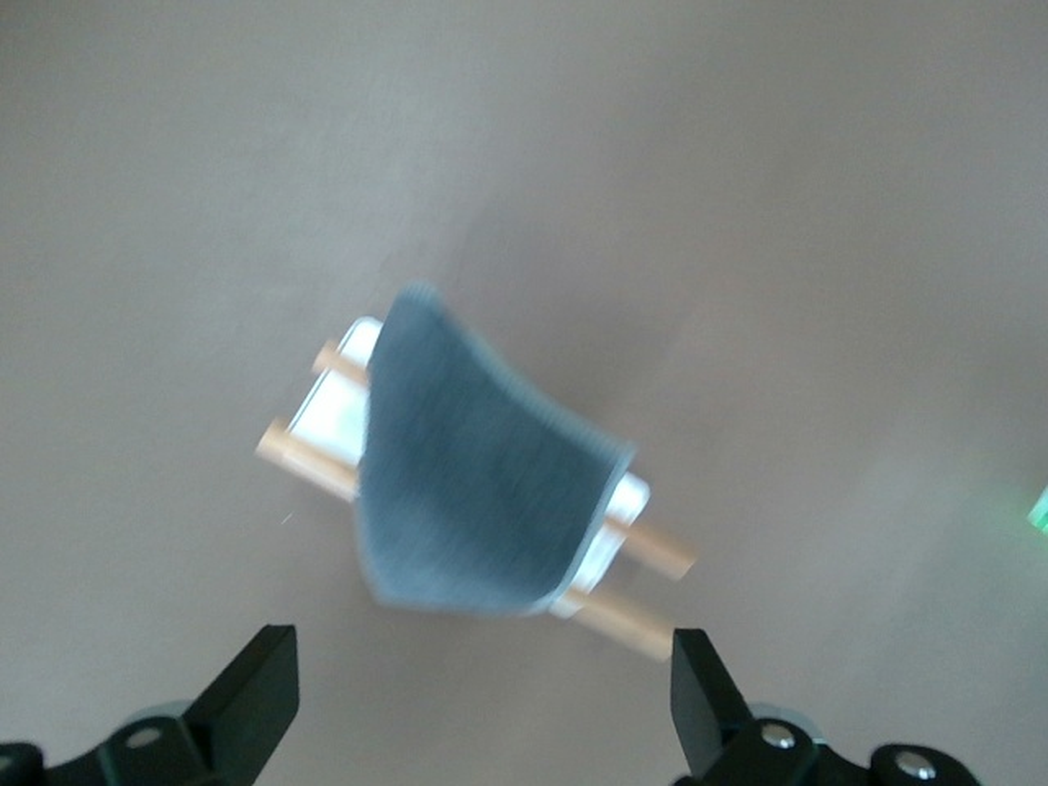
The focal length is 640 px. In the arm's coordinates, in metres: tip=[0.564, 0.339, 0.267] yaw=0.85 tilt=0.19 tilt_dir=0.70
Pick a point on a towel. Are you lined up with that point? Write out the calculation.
Towel: at (475, 492)
Where the gripper would land: (453, 503)
Error right in the picture ~ 0.010 m
Error up in the picture ~ 0.004 m
Picture right, in the arm's axes = (cos(yaw), sin(yaw)) = (cos(0.85), sin(0.85)) = (0.660, 0.751)
Picture up, in the arm's axes = (-sin(yaw), cos(yaw)) = (-0.751, 0.660)
Move = error right * picture right + error up * picture up = 0.010 * (0.660, 0.751) + 0.004 * (-0.751, 0.660) = (0.004, 0.010) m
Target = tip + move = (0.564, 0.339) + (0.004, 0.010) = (0.568, 0.349) m
Length of the move = sqrt(0.004**2 + 0.010**2) = 0.011 m
Lined up (within 0.02 m)? 0.011 < 0.02, so yes
